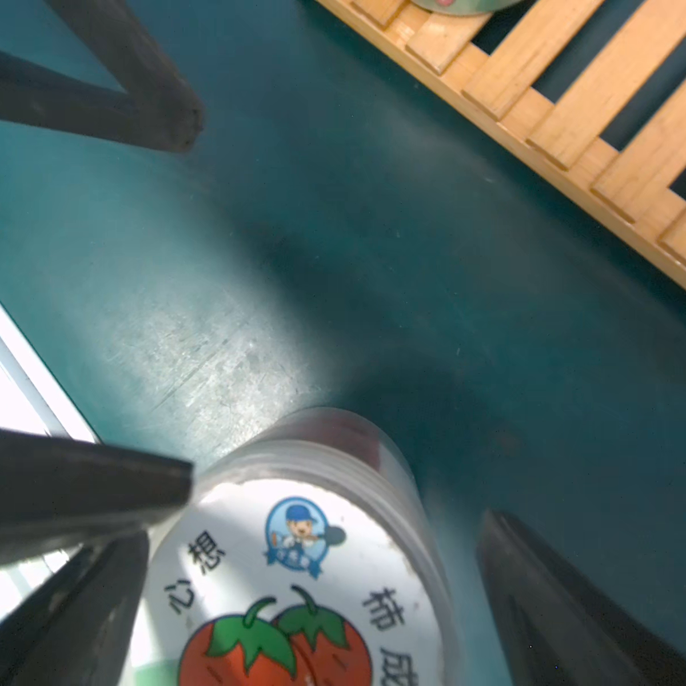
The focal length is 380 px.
the jar at (x=295, y=593) distance from fingertips - 0.012 m
